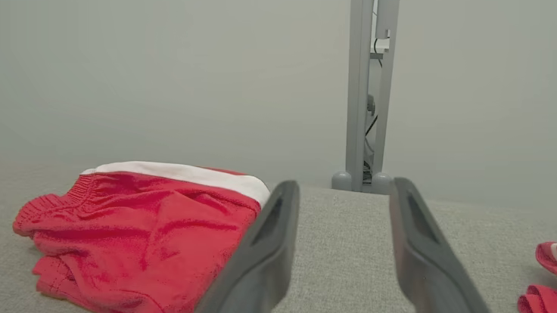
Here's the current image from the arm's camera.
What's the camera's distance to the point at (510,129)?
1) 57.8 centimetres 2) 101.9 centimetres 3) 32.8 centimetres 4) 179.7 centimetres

1

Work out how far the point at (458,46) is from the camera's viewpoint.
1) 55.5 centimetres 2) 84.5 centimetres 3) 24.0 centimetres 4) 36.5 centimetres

1

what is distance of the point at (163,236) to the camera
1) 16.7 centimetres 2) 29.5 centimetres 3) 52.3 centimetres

2

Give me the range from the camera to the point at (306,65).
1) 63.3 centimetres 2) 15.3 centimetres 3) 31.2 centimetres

1

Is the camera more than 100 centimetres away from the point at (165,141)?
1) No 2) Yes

1

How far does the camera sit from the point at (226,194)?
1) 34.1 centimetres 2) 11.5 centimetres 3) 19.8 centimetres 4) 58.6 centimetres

1

